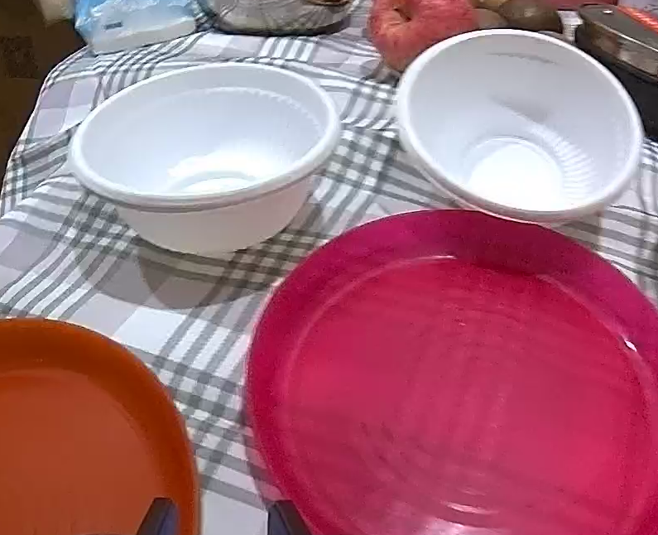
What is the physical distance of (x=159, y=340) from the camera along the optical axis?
27.2 centimetres

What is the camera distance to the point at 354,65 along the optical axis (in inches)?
19.37

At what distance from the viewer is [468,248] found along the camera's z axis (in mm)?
313

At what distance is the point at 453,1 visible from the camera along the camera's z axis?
413mm

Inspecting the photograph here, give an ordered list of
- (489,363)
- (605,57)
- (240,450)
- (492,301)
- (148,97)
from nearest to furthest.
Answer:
(240,450)
(489,363)
(492,301)
(148,97)
(605,57)

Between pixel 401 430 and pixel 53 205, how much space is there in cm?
23.6

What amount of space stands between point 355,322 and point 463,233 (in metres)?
0.08

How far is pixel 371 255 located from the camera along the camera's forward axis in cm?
30.2

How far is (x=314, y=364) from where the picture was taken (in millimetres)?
264

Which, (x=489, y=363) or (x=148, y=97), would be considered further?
(x=148, y=97)

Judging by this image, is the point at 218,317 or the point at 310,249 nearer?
the point at 218,317

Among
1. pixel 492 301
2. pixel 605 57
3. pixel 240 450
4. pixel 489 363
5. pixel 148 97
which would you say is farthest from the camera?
pixel 605 57

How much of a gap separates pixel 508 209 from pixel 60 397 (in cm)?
22.0

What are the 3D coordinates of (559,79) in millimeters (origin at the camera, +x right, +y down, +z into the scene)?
(140, -115, 343)

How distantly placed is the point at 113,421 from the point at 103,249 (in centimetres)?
11.9

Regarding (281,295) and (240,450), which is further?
(281,295)

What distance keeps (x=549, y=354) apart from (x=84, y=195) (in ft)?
0.87

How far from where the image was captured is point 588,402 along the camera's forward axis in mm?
251

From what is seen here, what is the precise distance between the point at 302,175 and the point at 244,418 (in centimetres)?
10.5

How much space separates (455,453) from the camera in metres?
0.23

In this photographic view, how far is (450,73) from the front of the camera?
0.35 m

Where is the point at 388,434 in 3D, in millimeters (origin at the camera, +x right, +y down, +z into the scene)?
(25, 65, 240)

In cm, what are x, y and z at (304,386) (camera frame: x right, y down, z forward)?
(-1.0, 5.0, 25.6)
